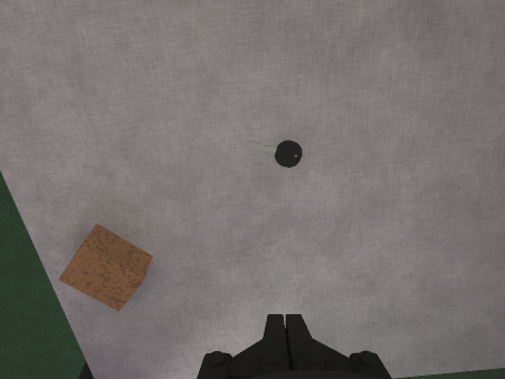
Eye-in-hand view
(1) side-to-side offset of the box at (107,267) from fingertips
Use a full sentence.
Solution: The arm's lateral step to align the jaws with the box at (107,267) is 15.8 cm to the left.
(2) Is the key at (282,152) less than 40 cm away from the gripper tips or not? (yes/no)
Solution: yes
(3) If the hand keeps moving straight where it points, how far until the fingertips are level with the surface at (444,276)? Use a full sentence.
Solution: For the fingertips to be even with the surface at (444,276), the arm must advance 28.7 cm.
(4) How far must the arm move sideways so the gripper is aligned with the surface at (444,276)? Use a full sentence.
Solution: Seen from the wrist camera, the surface at (444,276) is offset from the fingertips by 22.9 cm to the right.
